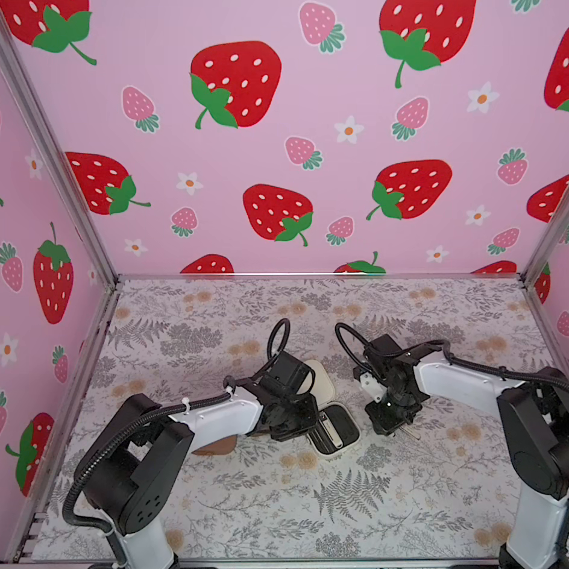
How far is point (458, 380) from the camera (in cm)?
61.5
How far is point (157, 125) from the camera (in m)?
0.940
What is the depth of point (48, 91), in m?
0.871
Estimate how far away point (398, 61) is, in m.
0.848
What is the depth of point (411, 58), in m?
0.840
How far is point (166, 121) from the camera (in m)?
0.938
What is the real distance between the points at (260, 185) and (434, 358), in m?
0.608
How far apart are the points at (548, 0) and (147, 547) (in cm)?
108.2
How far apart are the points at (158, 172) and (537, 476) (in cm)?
94.8
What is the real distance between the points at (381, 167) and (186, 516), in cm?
85.0
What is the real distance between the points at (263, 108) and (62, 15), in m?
0.384
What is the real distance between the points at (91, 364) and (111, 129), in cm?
54.5
